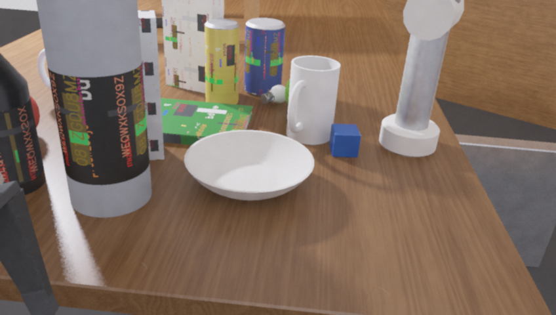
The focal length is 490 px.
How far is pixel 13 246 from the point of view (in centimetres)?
27.2

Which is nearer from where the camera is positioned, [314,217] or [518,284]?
[518,284]

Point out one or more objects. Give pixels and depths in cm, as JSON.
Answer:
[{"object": "mug", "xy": [312, 99], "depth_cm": 66.6}, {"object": "bulb", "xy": [274, 95], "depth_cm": 80.4}, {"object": "can", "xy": [263, 55], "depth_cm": 81.0}]

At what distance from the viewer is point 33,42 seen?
1.050 metres

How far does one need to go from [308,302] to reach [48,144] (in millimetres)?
427

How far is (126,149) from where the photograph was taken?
0.495 meters

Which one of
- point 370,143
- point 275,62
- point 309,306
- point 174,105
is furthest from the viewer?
point 275,62

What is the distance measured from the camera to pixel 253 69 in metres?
0.827

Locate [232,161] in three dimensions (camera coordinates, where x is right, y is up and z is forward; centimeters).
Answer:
(-5.8, -0.5, 62.9)

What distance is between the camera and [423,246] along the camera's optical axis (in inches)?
19.93

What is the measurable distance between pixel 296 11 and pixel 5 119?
3.662 ft

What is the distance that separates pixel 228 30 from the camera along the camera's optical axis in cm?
73.1

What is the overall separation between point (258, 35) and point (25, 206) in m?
0.579

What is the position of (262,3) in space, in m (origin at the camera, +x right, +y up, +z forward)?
(-0.049, 0.490, 1.563)

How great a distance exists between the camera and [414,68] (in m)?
0.641

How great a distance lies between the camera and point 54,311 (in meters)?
0.288

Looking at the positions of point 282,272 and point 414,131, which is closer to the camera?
point 282,272

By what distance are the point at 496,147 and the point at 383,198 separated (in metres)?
1.313
